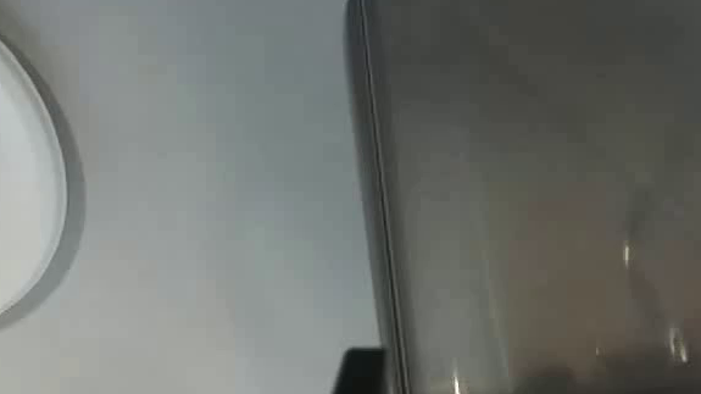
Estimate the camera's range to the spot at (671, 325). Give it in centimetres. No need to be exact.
Somewhere near 57 centimetres.
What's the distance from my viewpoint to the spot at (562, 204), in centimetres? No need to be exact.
It's roughly 55 centimetres from the lens.
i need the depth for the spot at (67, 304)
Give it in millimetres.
Looks like 394 millimetres.
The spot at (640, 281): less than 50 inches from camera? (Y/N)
Y.
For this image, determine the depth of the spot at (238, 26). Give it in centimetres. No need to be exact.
It's 35 centimetres away.
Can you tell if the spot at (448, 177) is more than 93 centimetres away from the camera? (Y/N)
N.
